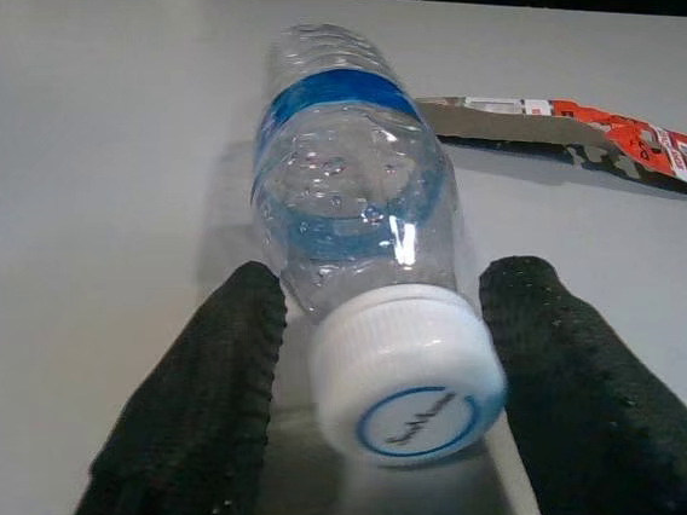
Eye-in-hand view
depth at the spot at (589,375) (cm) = 6.4
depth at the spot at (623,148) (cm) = 18.1
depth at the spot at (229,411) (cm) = 6.3
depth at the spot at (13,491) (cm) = 8.1
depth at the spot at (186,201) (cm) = 14.9
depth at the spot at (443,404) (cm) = 7.5
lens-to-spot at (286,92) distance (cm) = 13.9
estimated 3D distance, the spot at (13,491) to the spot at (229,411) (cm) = 4.8
